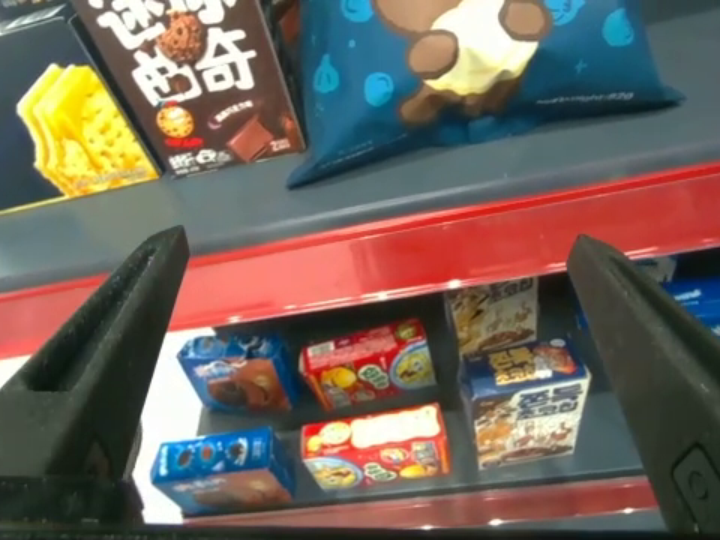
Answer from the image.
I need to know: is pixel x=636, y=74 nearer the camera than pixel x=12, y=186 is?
yep

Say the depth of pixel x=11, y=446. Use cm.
Close to 7 centimetres.

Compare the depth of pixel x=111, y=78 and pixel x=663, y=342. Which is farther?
Pixel x=111, y=78 is more distant.

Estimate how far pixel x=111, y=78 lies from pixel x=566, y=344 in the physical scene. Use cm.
approx 41 centimetres

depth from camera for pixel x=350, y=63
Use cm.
23 centimetres or so.

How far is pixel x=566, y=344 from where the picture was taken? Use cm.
Maybe 46 centimetres.

